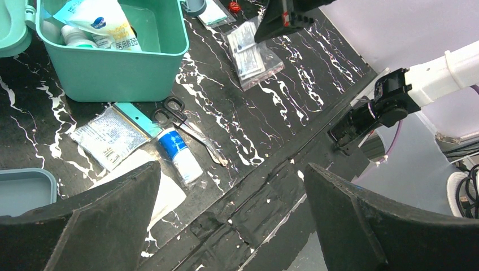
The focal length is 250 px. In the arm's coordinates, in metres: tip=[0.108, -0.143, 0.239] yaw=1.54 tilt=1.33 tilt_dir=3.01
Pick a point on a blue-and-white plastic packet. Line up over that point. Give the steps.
Blue-and-white plastic packet: pixel (97, 16)
Spot straight below the gripper: (165, 213)
Gap right in the image ≈ -0.131 m
Gap up in the image ≈ 0.228 m
Image right, in the arm's axes = (cos(yaw), sin(yaw)) = (cos(1.54), sin(1.54)) = (0.031, 1.000)
Image up, in the arm's axes = (-sin(yaw), cos(yaw)) = (-1.000, 0.031)
Move = gap right * image right + gap up * image up = -0.131 * (0.031, 1.000) + 0.228 * (-1.000, 0.031) = (-0.232, -0.124) m
Goal = tip + move = (0.108, -0.143) + (-0.232, -0.124) = (-0.124, -0.267) m
Distance to move = sqrt((-0.232)^2 + (-0.124)^2) = 0.263 m
Lined up to begin with (within 0.02 m)? 0.263 >= 0.02, so no
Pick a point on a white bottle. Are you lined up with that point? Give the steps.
White bottle: pixel (75, 39)
Spot straight below the gripper: (165, 213)
Gap right in the image ≈ -0.157 m
Gap up in the image ≈ 0.213 m
Image right, in the arm's axes = (cos(yaw), sin(yaw)) = (cos(1.54), sin(1.54)) = (0.031, 1.000)
Image up, in the arm's axes = (-sin(yaw), cos(yaw)) = (-1.000, 0.031)
Move = gap right * image right + gap up * image up = -0.157 * (0.031, 1.000) + 0.213 * (-1.000, 0.031) = (-0.218, -0.150) m
Goal = tip + move = (0.108, -0.143) + (-0.218, -0.150) = (-0.110, -0.293) m
Distance to move = sqrt((-0.218)^2 + (-0.150)^2) = 0.265 m
Lined up (within 0.02 m)? 0.265 >= 0.02, so no
